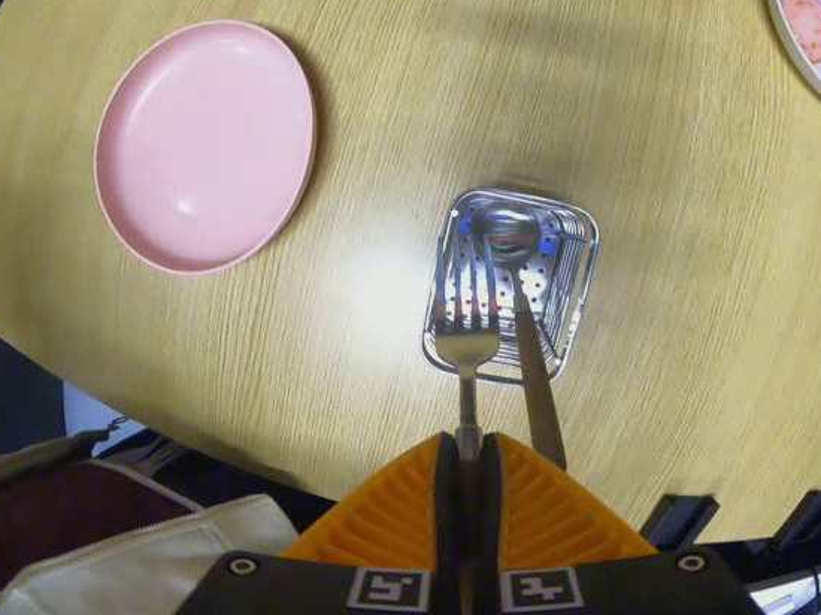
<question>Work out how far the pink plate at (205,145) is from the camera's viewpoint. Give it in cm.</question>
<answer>31.8 centimetres</answer>
